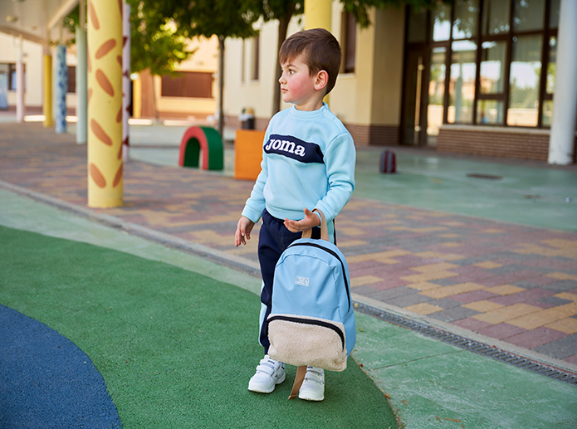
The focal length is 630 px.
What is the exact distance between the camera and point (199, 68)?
4601 cm

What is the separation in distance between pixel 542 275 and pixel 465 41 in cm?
1487

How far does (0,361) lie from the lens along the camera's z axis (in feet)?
9.84

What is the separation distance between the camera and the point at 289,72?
249 cm

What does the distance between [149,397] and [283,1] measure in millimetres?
12311

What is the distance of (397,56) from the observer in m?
20.4

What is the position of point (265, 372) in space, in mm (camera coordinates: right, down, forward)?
(-104, 706, 2785)

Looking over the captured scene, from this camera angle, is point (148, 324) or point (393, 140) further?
point (393, 140)

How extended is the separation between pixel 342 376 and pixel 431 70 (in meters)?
18.1

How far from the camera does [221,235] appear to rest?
20.1 feet

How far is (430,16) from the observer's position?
1958 centimetres

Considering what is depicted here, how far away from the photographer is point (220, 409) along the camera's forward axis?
2601 millimetres

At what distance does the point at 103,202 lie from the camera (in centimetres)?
734

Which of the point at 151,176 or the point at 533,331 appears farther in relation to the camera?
the point at 151,176

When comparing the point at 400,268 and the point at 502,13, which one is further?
the point at 502,13

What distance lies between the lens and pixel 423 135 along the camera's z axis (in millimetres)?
20467

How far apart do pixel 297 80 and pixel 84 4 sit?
14557mm

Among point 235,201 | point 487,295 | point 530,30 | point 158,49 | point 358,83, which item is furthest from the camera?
point 158,49

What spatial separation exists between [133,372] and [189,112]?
44.1 metres

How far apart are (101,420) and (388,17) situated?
1940cm

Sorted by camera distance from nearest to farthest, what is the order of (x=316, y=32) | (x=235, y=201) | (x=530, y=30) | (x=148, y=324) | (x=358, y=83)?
(x=316, y=32), (x=148, y=324), (x=235, y=201), (x=530, y=30), (x=358, y=83)

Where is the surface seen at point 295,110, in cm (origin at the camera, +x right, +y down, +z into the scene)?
(3, -43, 257)

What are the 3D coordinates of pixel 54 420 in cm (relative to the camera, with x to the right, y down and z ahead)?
(-92, 81, 246)
